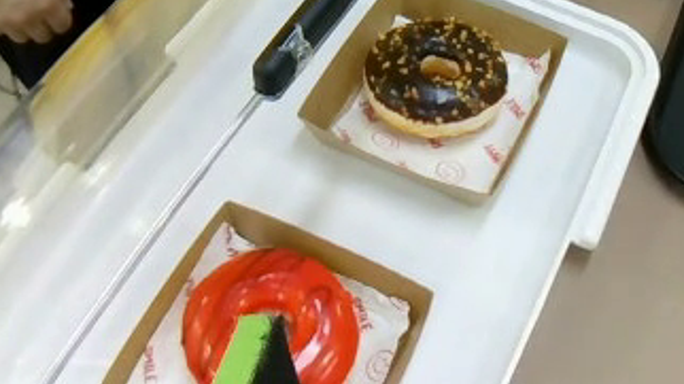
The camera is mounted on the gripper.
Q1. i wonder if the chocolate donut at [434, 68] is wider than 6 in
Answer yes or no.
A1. No

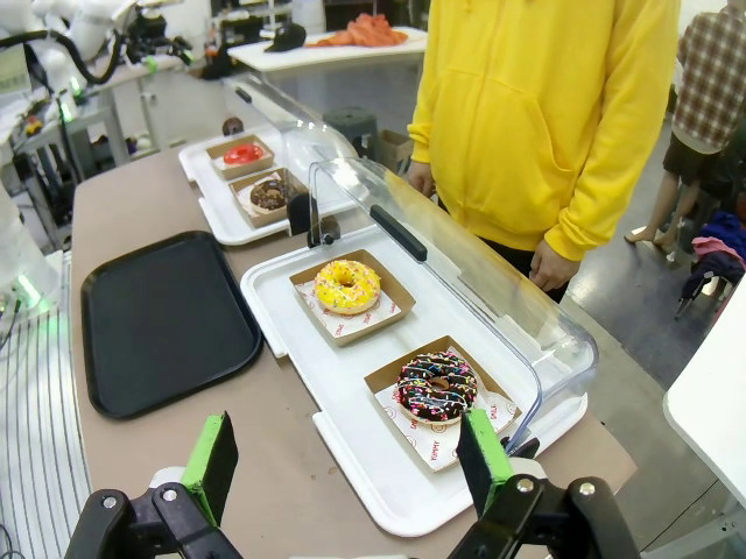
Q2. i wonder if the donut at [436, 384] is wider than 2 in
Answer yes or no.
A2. Yes

